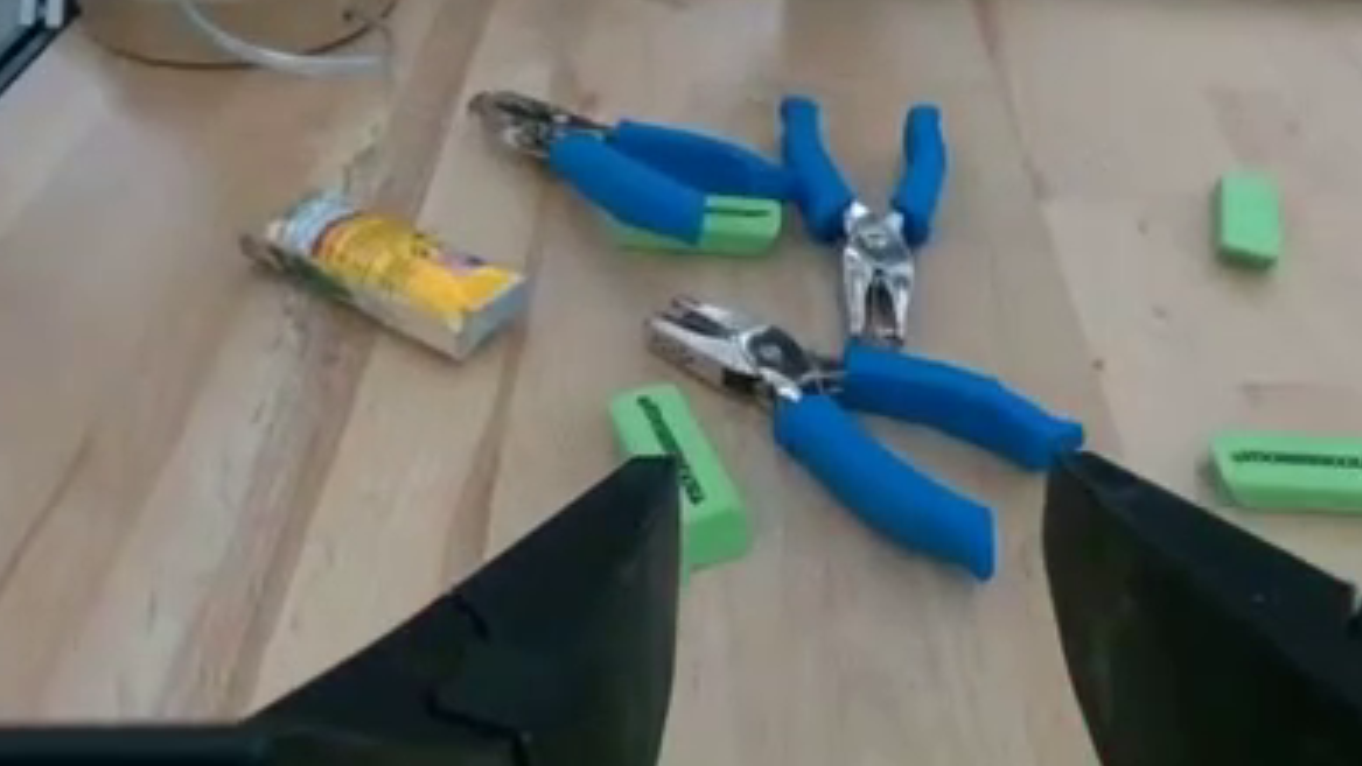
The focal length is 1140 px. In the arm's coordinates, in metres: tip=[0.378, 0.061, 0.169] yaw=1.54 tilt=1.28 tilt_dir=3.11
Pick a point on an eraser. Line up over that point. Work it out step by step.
Eraser: pixel (656, 424)
Spot straight below the gripper: below the picture
Gap right in the picture ≈ -0.035 m
Gap up in the picture ≈ 0.166 m
Picture right, in the arm's axes = (cos(yaw), sin(yaw)) = (cos(1.54), sin(1.54)) = (0.031, 1.000)
Picture up, in the arm's axes = (-sin(yaw), cos(yaw)) = (-1.000, 0.031)
Move = gap right × picture right + gap up × picture up = -0.035 × (0.031, 1.000) + 0.166 × (-1.000, 0.031) = (-0.167, -0.030) m
New position = tip + move = (0.378, 0.061) + (-0.167, -0.030) = (0.211, 0.031) m
Distance to move = √((-0.167)² + (-0.030)²) = 0.170 m
Lined up before moving (within 0.02 m)? 0.170 ≥ 0.02, so no
